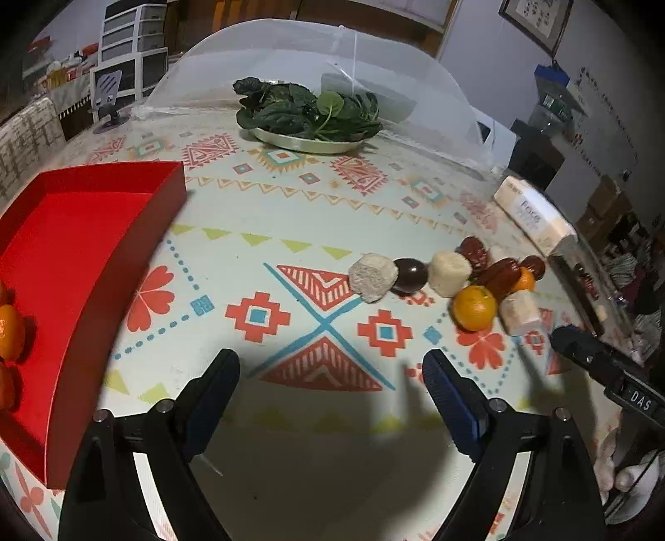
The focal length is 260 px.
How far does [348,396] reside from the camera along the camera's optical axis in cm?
12.6

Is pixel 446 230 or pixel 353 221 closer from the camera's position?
pixel 353 221

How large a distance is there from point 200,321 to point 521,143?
1.76 metres

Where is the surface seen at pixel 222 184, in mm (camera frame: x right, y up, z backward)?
(-101, 89, -210)

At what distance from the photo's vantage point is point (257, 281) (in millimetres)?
157

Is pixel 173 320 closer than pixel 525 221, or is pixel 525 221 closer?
pixel 173 320

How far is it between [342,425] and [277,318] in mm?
70

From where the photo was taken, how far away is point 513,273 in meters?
0.16

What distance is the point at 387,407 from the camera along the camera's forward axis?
0.13 meters

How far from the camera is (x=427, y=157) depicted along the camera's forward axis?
39.0cm

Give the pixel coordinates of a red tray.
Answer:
(104, 233)

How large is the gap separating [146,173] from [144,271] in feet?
0.31

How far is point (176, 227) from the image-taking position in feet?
0.55

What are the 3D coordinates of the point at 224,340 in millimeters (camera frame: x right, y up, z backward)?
(-58, -32, -129)

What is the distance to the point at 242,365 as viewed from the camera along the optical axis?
123 mm

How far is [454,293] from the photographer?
18.4 cm

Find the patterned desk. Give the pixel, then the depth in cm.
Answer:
(290,216), 20.3 cm

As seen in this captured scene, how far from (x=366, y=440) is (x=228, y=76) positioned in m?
0.56

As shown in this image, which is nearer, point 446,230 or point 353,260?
point 353,260
